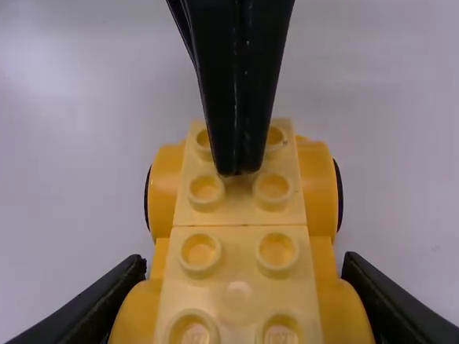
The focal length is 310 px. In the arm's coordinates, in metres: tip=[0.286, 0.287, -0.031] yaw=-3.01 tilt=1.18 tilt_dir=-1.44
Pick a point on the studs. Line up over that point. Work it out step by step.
Studs: pixel (273, 191)
Where the gripper would land: (244, 272)
Offset right in the image ≈ 0.008 m
Offset up in the image ≈ 0.008 m
Image right, in the arm's axes = (cos(yaw), sin(yaw)) = (cos(-3.01), sin(-3.01)) = (-0.991, -0.131)
Image up, in the arm's axes = (-sin(yaw), cos(yaw)) = (0.131, -0.991)
Move = offset right × image right + offset up × image up = 0.008 × (-0.991, -0.131) + 0.008 × (0.131, -0.991) = (-0.007, -0.009) m
New position = tip + move = (0.286, 0.287) + (-0.007, -0.009) = (0.279, 0.278) m
Distance to move = √((-0.007)² + (-0.009)²) = 0.011 m
Lined up before the move (within 0.02 m)? 0.011 < 0.02, so yes
